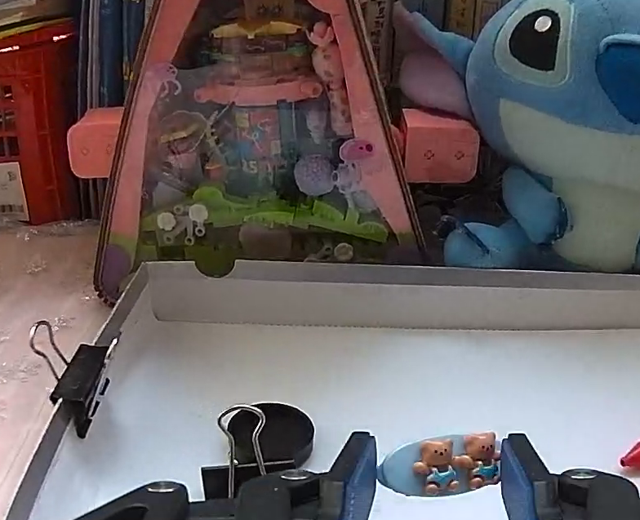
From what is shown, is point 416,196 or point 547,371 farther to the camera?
point 416,196

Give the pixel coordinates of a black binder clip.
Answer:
(247,468)

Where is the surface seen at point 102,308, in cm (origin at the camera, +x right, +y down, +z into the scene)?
(-11.9, 2.4, 31.6)

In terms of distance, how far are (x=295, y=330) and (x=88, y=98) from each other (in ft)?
0.743

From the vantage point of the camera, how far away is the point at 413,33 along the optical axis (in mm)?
346

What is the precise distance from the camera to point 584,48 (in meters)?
0.257

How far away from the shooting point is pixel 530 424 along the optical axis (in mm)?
239

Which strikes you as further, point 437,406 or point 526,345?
point 526,345

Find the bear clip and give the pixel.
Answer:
[451,470]

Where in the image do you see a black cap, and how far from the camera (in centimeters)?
(284, 428), 22.8 centimeters

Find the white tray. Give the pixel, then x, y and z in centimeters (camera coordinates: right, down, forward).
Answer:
(423, 297), at (5.0, 1.8, 29.4)

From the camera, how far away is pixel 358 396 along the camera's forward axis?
0.845 feet

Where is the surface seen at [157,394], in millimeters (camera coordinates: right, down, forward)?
(-72, 57, 256)

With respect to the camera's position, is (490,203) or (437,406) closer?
(437,406)

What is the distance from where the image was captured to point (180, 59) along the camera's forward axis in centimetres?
27.3

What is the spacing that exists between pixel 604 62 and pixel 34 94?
337mm

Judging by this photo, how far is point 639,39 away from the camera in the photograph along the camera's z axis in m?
0.244

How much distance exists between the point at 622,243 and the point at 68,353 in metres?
0.289

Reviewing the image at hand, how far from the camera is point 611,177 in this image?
282mm

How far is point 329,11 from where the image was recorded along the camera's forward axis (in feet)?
0.835

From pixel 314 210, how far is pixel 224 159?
5.3cm
